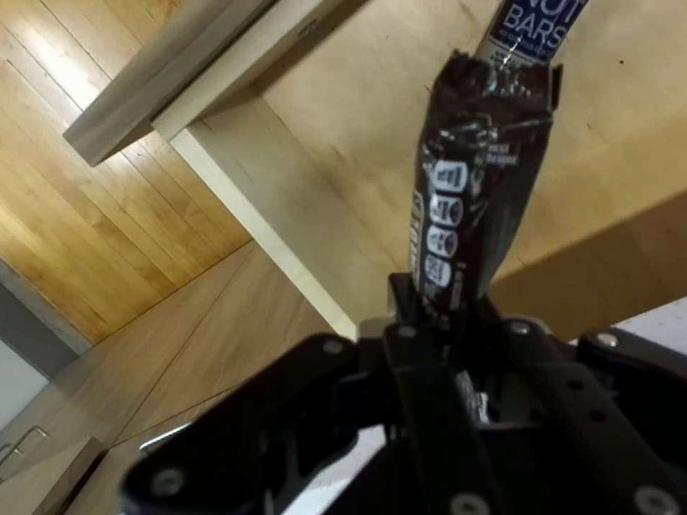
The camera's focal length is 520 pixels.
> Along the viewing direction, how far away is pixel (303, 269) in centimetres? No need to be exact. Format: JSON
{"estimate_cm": 29}
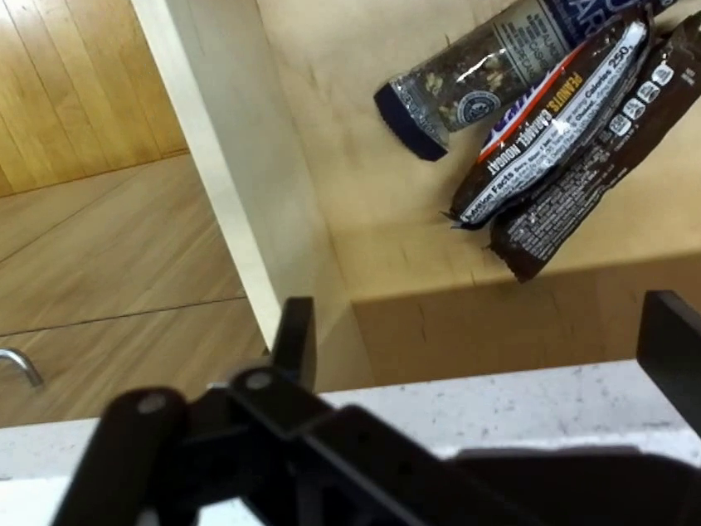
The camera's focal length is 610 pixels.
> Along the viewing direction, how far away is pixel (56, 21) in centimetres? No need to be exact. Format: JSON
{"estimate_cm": 112}
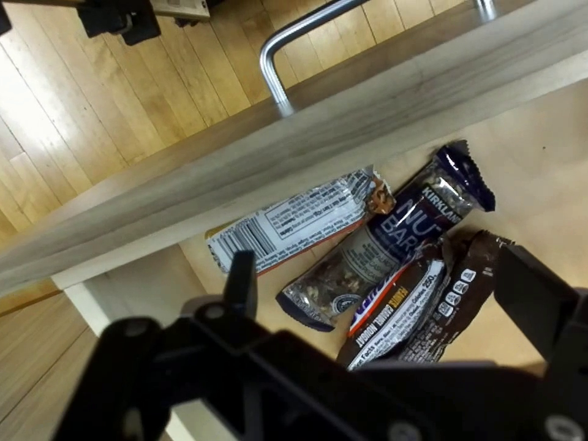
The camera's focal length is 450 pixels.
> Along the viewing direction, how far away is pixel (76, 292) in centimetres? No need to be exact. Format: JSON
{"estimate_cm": 24}
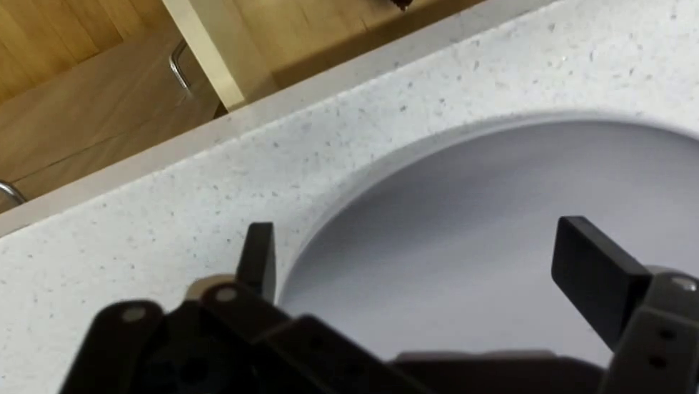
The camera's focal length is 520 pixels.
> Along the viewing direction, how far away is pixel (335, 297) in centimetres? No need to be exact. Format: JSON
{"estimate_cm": 27}
